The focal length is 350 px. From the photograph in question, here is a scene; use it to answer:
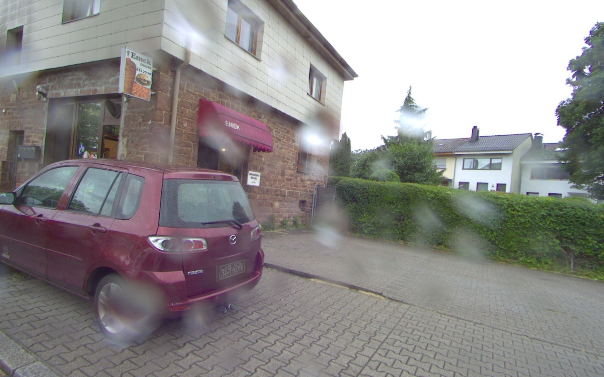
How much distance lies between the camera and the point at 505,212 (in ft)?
36.0

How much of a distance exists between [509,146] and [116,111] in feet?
129

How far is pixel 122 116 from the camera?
798 centimetres

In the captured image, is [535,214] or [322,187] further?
[322,187]

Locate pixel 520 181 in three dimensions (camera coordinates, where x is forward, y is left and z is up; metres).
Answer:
(39.16, -24.49, 0.71)

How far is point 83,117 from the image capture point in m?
9.41

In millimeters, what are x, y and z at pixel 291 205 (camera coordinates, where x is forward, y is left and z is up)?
(12627, 399, -619)

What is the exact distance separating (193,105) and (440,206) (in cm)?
843

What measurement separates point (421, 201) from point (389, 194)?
1.13m

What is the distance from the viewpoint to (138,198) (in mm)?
2943

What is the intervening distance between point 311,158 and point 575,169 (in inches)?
884

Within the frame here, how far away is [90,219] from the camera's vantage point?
3019 mm

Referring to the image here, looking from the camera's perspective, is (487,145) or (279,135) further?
(487,145)

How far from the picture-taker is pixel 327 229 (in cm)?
1346

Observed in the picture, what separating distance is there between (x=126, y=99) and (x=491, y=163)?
39.3m

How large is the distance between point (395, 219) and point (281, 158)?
4.63 meters

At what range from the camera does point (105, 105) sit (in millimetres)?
8579

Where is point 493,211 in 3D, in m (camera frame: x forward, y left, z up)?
(11.19, -6.17, -0.73)

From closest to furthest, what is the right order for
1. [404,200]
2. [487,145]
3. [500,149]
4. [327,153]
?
[404,200] → [327,153] → [500,149] → [487,145]

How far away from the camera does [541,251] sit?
10.4m

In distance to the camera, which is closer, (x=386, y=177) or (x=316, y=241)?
(x=316, y=241)

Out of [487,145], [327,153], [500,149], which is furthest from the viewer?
[487,145]

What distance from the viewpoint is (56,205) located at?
3.51 metres
